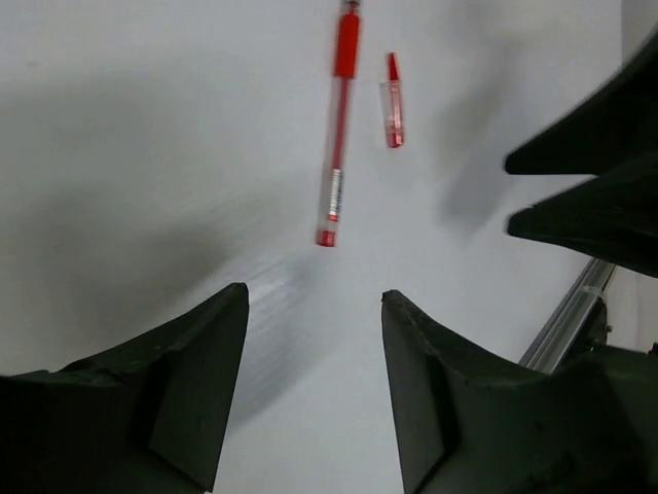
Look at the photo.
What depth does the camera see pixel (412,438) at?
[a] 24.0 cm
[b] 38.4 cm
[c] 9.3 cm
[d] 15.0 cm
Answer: [c]
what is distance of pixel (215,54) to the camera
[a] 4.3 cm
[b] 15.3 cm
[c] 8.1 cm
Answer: [b]
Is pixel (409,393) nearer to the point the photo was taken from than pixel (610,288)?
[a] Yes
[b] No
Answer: [a]
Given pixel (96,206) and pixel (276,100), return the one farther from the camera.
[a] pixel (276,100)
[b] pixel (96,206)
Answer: [a]
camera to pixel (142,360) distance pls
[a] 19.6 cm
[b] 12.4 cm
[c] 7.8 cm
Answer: [c]
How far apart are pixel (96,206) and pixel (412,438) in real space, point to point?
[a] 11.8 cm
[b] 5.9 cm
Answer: [a]
